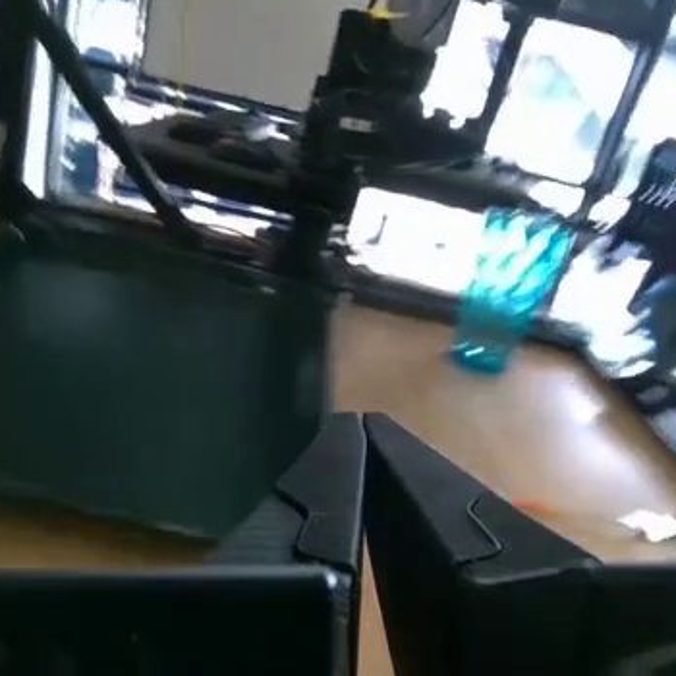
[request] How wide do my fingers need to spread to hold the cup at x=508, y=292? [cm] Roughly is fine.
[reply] Looks like 8 cm.
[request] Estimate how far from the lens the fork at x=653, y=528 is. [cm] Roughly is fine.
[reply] 46 cm from the camera.
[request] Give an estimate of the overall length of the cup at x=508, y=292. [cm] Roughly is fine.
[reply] 17 cm.
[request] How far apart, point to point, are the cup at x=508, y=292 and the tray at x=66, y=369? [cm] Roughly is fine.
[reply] Approximately 42 cm.
